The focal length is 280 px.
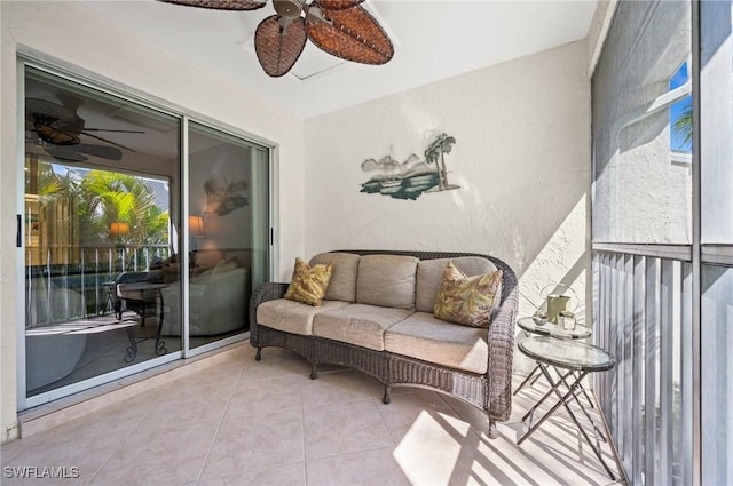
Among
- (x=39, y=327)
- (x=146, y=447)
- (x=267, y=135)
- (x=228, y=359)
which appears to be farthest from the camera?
(x=267, y=135)

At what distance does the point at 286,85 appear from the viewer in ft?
9.44

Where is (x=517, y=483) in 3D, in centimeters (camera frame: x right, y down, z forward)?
(69, 111, 129)

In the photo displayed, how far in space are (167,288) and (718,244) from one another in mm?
3219

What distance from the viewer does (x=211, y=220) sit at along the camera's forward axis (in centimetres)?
275

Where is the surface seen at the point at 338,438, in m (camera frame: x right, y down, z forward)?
(-0.16, 1.11, 1.59)

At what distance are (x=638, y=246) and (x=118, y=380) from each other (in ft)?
11.0

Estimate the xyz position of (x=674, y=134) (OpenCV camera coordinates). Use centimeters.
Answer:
(111, -39, 102)

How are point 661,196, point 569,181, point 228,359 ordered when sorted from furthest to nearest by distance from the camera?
1. point 228,359
2. point 569,181
3. point 661,196

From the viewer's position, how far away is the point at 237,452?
4.89 feet

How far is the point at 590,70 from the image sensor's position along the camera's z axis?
6.98 feet

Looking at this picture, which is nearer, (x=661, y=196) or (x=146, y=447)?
(x=661, y=196)

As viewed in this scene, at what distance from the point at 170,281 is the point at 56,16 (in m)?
1.92

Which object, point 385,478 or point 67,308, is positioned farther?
point 67,308

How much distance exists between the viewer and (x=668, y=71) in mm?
1071

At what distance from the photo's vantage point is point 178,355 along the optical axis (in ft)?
8.16

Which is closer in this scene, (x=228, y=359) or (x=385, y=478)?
(x=385, y=478)

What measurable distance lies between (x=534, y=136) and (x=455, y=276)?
1.39 m

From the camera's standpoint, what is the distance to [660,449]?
105 centimetres

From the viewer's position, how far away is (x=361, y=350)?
2.09 meters

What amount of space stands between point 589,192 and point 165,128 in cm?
354

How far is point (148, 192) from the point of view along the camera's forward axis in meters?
2.32

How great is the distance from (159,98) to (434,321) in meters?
2.83
